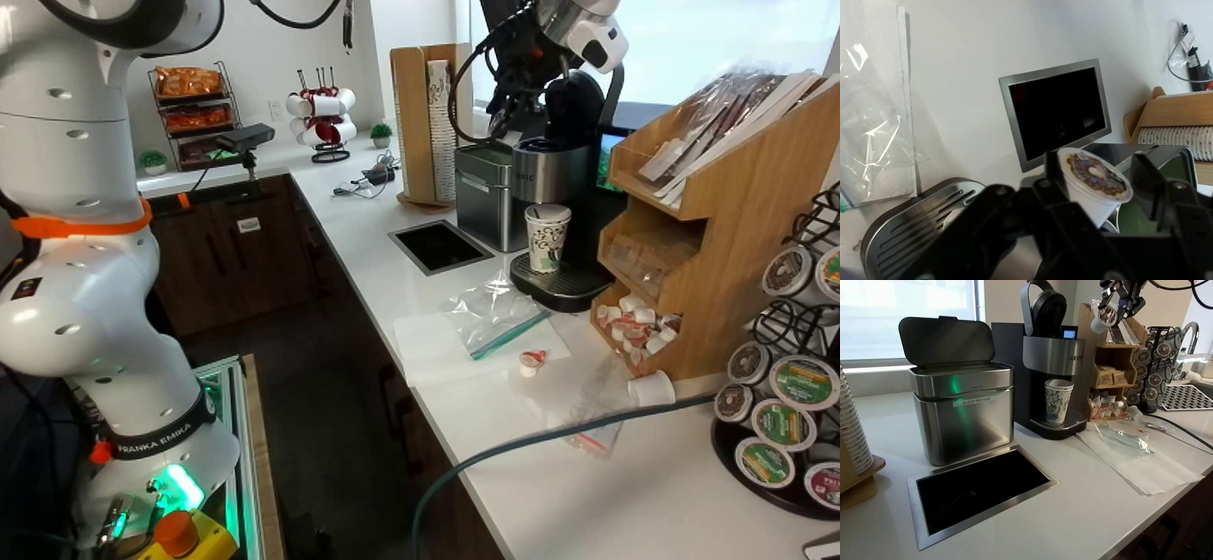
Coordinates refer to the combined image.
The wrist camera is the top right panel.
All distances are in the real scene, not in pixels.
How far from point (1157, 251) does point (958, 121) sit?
1.404 ft

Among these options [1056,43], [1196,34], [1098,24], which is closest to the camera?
[1056,43]

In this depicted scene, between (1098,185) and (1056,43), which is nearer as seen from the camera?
(1098,185)

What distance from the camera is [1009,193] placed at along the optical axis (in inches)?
4.60

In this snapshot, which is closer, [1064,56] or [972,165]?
[972,165]

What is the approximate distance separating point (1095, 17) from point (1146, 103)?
0.931 feet

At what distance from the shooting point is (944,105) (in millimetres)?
466

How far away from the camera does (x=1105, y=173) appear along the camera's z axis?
16.1 cm

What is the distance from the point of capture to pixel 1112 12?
0.706 meters

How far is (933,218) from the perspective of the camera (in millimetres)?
420

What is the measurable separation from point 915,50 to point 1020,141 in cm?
23.5

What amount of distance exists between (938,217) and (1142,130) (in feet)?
1.819

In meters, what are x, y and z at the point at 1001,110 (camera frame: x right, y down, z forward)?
(-0.046, -0.055, 0.527)

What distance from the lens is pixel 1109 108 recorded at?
70.6 cm

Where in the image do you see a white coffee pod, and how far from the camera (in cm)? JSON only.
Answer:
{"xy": [1095, 178], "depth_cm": 15.2}

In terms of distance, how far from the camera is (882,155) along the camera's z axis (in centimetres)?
41.3

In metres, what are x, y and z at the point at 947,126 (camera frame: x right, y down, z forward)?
(-0.127, -0.021, 0.470)

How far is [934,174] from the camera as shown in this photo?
45.8 cm
